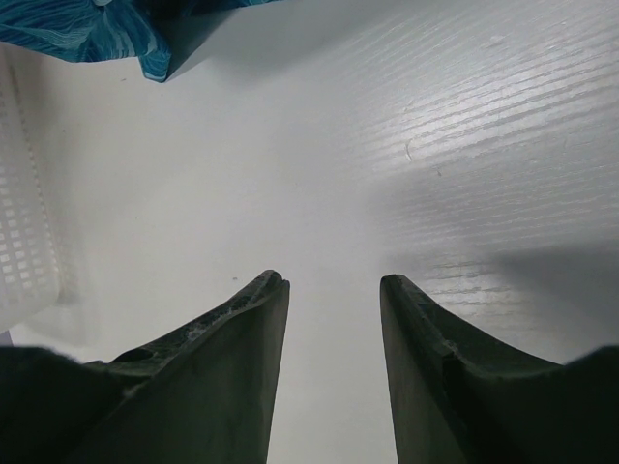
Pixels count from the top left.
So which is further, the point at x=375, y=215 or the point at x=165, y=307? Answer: point at x=165, y=307
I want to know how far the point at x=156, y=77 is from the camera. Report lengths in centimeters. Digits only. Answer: 27.2
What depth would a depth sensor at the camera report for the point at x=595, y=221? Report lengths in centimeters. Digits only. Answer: 13.5
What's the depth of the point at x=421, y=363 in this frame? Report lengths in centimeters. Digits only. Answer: 8.3
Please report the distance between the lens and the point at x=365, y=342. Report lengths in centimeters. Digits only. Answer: 21.1
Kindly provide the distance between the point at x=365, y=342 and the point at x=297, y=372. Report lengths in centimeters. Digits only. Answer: 5.9
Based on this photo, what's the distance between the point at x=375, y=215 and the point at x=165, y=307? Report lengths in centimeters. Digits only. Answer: 21.2
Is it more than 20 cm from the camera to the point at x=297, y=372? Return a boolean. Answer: true
